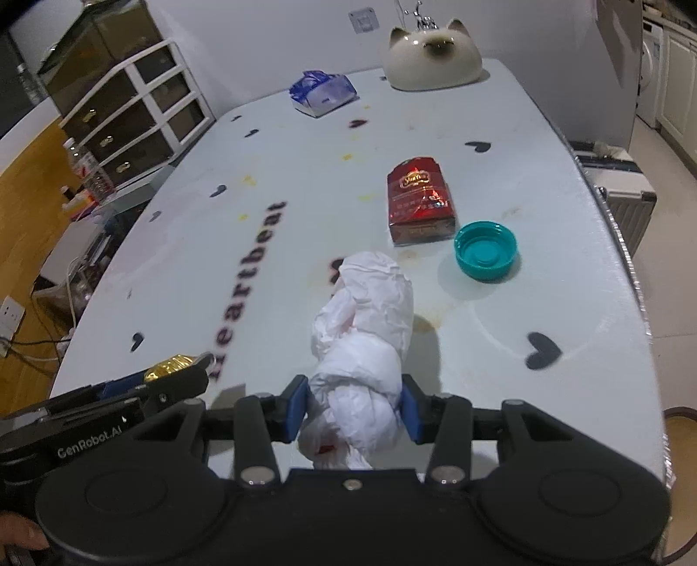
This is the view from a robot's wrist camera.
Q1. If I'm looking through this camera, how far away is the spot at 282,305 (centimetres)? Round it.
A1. Approximately 27 cm

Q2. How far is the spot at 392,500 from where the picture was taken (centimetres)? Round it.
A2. Approximately 5 cm

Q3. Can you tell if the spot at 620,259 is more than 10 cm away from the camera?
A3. Yep

